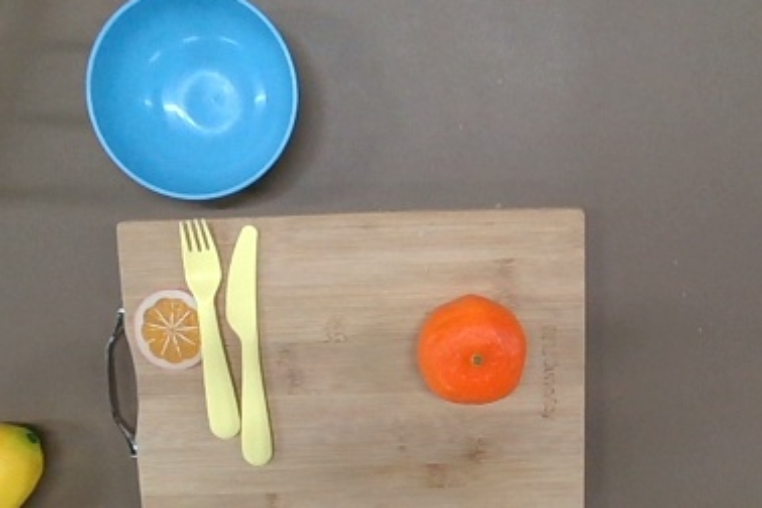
Standing equally far from each, which of the orange near (470, 351) or the blue bowl near (192, 81) would call for the longer focal length to fill the shot? the orange
If a short strip of tape had to go all the way around its width, which is it less likely to reach around, the orange near (470, 351) or the blue bowl near (192, 81)? the blue bowl
To keep the blue bowl near (192, 81) in the shot while discarding one half, left or right, which half goes? right
